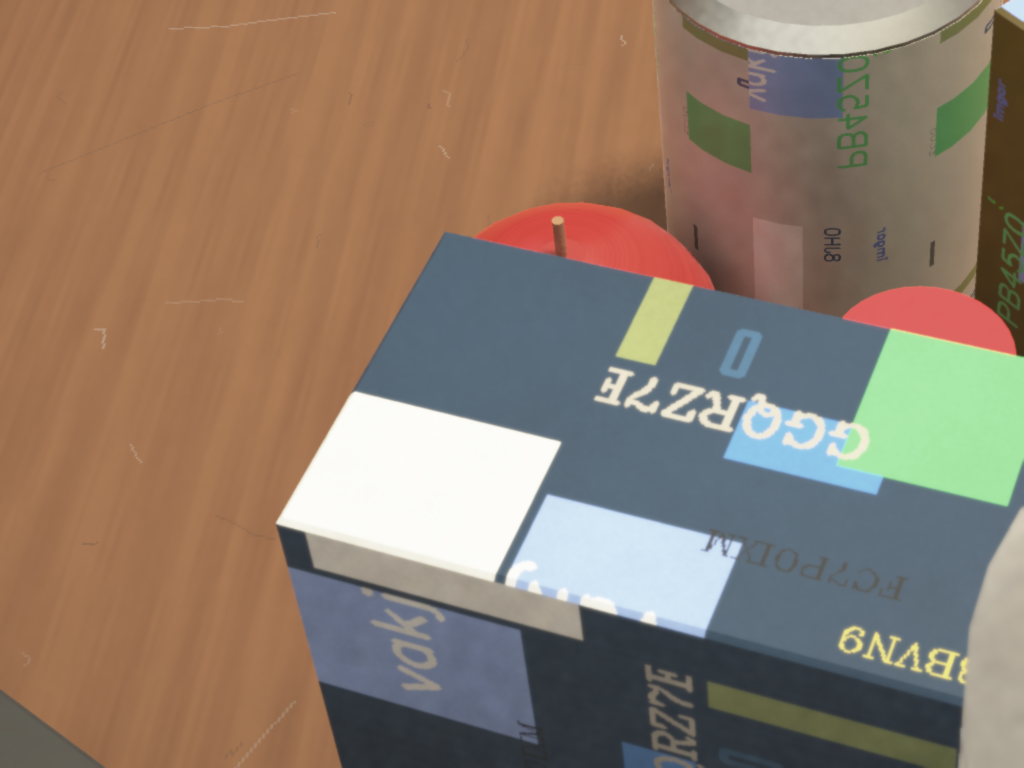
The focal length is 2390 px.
the spot at pixel [373, 377] depth estimate:
345 mm.
3D dist the spot at pixel [707, 266] to the spot at pixel [650, 96]:
106 mm.
the spot at pixel [707, 266] camera range:
537 mm.
